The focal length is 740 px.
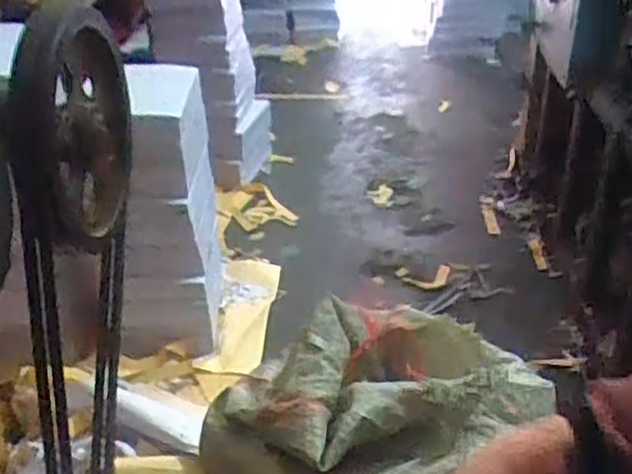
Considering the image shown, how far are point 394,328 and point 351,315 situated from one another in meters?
0.060

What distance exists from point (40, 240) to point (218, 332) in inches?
46.26

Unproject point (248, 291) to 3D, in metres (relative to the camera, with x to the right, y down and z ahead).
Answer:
(-0.219, 0.178, 2.391)

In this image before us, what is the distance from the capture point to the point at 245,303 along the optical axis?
7.670 feet

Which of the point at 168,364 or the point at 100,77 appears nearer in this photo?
the point at 100,77

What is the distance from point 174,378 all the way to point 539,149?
5.304 ft

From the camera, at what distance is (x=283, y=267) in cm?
253.4

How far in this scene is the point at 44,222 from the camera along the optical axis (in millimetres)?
993

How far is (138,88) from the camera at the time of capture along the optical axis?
2.076 metres

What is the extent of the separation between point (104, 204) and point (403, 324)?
0.558 metres

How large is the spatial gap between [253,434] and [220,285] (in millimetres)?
1435

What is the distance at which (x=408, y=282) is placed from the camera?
7.946 feet

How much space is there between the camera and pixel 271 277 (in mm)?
2482

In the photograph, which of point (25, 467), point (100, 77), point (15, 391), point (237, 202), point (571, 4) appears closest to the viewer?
point (100, 77)

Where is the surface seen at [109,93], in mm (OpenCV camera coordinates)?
(-358, -249, 1283)

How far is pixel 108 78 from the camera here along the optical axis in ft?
4.115

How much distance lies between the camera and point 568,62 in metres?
2.080

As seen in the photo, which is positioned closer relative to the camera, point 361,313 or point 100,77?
point 361,313

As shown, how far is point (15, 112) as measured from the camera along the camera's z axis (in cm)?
91.6

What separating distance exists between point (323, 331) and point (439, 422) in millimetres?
181

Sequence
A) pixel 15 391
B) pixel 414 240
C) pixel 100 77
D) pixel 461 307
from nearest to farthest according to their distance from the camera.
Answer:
pixel 100 77, pixel 15 391, pixel 461 307, pixel 414 240

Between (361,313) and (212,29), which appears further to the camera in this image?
(212,29)

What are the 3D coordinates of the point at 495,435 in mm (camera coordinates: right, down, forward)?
(222, 246, 915)
